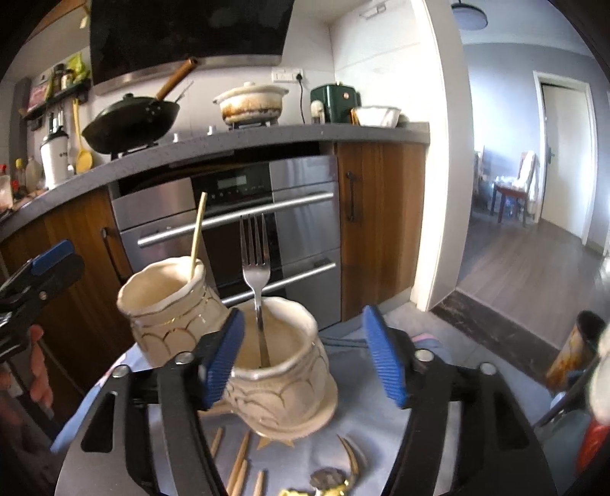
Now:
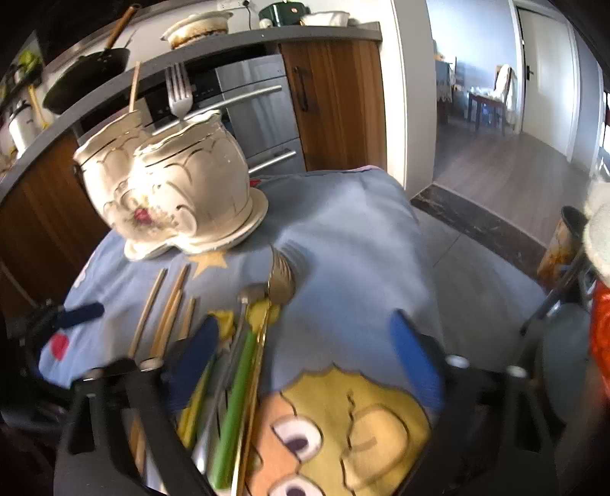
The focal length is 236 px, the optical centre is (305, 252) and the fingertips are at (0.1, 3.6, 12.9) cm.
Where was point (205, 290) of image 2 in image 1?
[273, 465]
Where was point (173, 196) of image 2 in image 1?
[260, 411]
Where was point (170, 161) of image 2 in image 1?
[265, 388]
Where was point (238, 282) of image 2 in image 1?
[308, 466]
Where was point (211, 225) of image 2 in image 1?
[286, 420]
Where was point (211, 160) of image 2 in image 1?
[308, 389]
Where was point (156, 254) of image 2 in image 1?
[215, 414]
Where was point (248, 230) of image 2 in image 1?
[321, 426]
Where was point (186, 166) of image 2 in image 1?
[282, 395]
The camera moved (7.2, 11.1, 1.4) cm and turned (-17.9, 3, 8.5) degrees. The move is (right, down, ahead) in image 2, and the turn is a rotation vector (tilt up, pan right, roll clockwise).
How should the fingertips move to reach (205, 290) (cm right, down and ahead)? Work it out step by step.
Same point in image 1: (273, 465)
Lens distortion: too large to triangulate
Depth ≈ 18.3 cm
Right of the camera ≈ -8.4 cm
Down from the camera ≈ 3.2 cm
From the fingertips = (right, down, depth) − fingertips = (-8.4, 3.2, 18.3) − (0.1, 3.6, 12.9) = (-8.5, -0.4, 5.4) cm
Between the fingers? no
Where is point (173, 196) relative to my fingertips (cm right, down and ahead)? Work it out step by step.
Same point in image 1: (260, 411)
Lens distortion: too large to triangulate
Depth ≈ 14.9 cm
Right of the camera ≈ -9.7 cm
Down from the camera ≈ -4.1 cm
From the fingertips = (right, down, depth) − fingertips = (-9.7, -4.1, 14.9) − (0.1, 3.6, 12.9) = (-9.8, -7.7, 2.0) cm
Between the fingers? no
